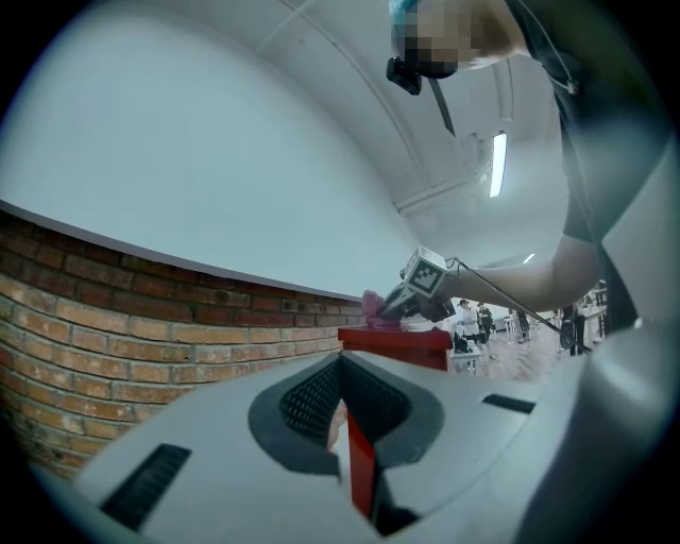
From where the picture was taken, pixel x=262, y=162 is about 0.507 m away.
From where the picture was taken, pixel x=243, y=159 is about 0.439 m away.
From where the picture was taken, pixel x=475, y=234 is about 2.592 m away.
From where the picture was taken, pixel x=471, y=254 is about 2.523 m away.
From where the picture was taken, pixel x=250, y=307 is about 0.498 m away.
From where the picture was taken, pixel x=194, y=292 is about 0.367 m away.
